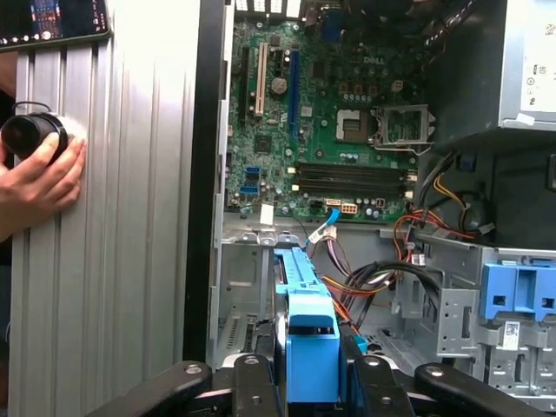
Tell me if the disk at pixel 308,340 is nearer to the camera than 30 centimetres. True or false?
True.
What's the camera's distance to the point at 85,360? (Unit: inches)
~17.5 inches.
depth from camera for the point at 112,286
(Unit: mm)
~444 millimetres.
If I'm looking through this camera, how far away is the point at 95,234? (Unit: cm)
~44.1 centimetres.
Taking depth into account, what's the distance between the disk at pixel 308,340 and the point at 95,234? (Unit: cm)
~39.5 centimetres.
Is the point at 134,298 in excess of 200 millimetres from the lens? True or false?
True.
